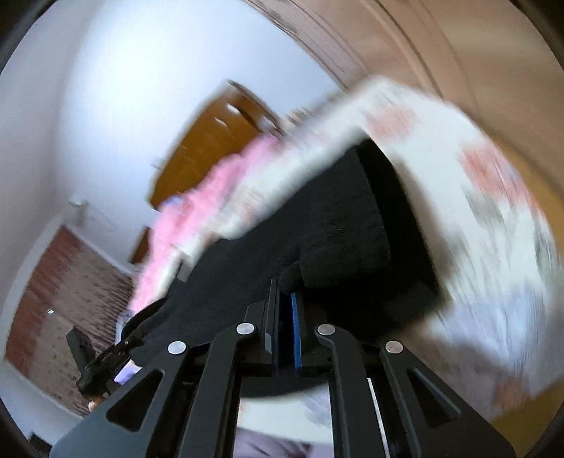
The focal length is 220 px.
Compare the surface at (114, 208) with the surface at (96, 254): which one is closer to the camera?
the surface at (114, 208)
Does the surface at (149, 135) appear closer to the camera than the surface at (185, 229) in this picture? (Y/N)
N
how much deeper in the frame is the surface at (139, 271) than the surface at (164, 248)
about 1.69 m
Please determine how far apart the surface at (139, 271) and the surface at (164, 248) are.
about 2.37 m
